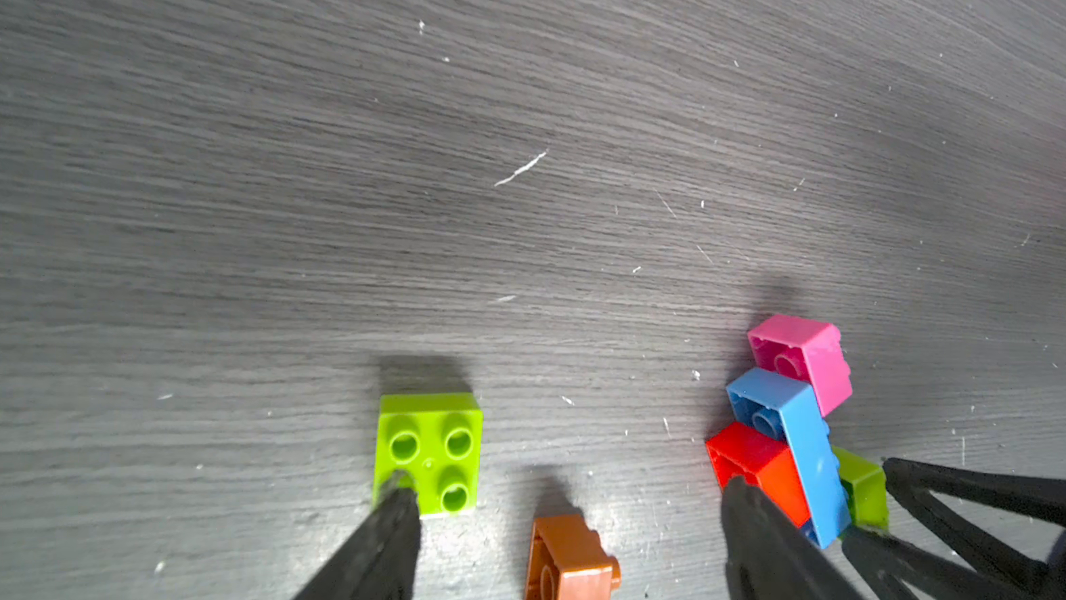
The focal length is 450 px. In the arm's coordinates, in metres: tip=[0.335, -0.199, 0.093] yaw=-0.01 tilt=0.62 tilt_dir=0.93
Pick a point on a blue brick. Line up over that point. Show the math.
Blue brick: pixel (773, 403)
Spot straight below the gripper: (481, 414)
Gap right in the picture: about 0.109 m
Gap up in the picture: about -0.001 m
Picture right, in the arm's axes = (cos(yaw), sin(yaw)) = (cos(-0.01), sin(-0.01)) = (1.000, -0.010)
Picture up, in the arm's axes = (-sin(yaw), cos(yaw)) = (0.010, 1.000)
Move = gap right * picture right + gap up * picture up = 0.109 * (1.000, -0.010) + (-0.001) * (0.010, 1.000) = (0.109, -0.002) m
Target = tip + move = (0.335, -0.199) + (0.109, -0.002) = (0.444, -0.201) m
Distance to move = sqrt(0.109^2 + (-0.002)^2) = 0.109 m
Lined up already (within 0.02 m)? 0.109 >= 0.02, so no
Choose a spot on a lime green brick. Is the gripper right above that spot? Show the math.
Lime green brick: pixel (430, 426)
Spot straight below the gripper: (481, 414)
Gap right in the picture: about -0.021 m
Gap up in the picture: about 0.005 m (measured in the arm's xy plane; from this camera angle, the point appears below the landing spot)
Picture right, in the arm's axes = (cos(yaw), sin(yaw)) = (cos(-0.01), sin(-0.01)) = (1.000, -0.010)
Picture up, in the arm's axes = (-sin(yaw), cos(yaw)) = (0.010, 1.000)
Move = gap right * picture right + gap up * picture up = -0.021 * (1.000, -0.010) + 0.005 * (0.010, 1.000) = (-0.021, 0.005) m
Target = tip + move = (0.335, -0.199) + (-0.021, 0.005) = (0.314, -0.194) m
Distance to move = sqrt((-0.021)^2 + 0.005^2) = 0.022 m
Lined up (within 0.02 m)? 0.022 >= 0.02, so no
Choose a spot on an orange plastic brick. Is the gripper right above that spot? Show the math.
Orange plastic brick: pixel (574, 575)
Spot straight below the gripper: (481, 414)
Gap right in the picture: about 0.022 m
Gap up in the picture: about -0.041 m
Picture right, in the arm's axes = (cos(yaw), sin(yaw)) = (cos(-0.01), sin(-0.01)) = (1.000, -0.010)
Picture up, in the arm's axes = (-sin(yaw), cos(yaw)) = (0.010, 1.000)
Move = gap right * picture right + gap up * picture up = 0.022 * (1.000, -0.010) + (-0.041) * (0.010, 1.000) = (0.022, -0.041) m
Target = tip + move = (0.335, -0.199) + (0.022, -0.041) = (0.357, -0.240) m
Distance to move = sqrt(0.022^2 + (-0.041)^2) = 0.047 m
Lined up (within 0.02 m)? 0.047 >= 0.02, so no
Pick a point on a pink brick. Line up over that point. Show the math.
Pink brick: pixel (795, 345)
Spot straight below the gripper: (481, 414)
Gap right in the picture: about 0.123 m
Gap up in the picture: about 0.020 m
Picture right, in the arm's axes = (cos(yaw), sin(yaw)) = (cos(-0.01), sin(-0.01)) = (1.000, -0.010)
Picture up, in the arm's axes = (-sin(yaw), cos(yaw)) = (0.010, 1.000)
Move = gap right * picture right + gap up * picture up = 0.123 * (1.000, -0.010) + 0.020 * (0.010, 1.000) = (0.123, 0.019) m
Target = tip + move = (0.335, -0.199) + (0.123, 0.019) = (0.458, -0.180) m
Distance to move = sqrt(0.123^2 + 0.019^2) = 0.124 m
Lined up already (within 0.02 m)? 0.124 >= 0.02, so no
